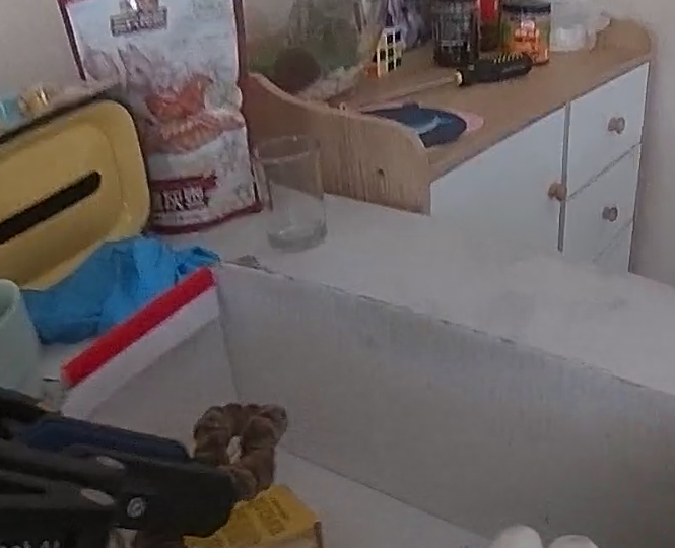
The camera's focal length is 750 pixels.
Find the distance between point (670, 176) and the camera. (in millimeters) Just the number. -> 1103
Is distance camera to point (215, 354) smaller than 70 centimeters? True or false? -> true
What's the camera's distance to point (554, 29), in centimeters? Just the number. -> 96.6
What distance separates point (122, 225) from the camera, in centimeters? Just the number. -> 61.1
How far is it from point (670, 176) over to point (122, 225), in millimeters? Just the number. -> 853
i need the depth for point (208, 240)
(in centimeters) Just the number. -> 64.5
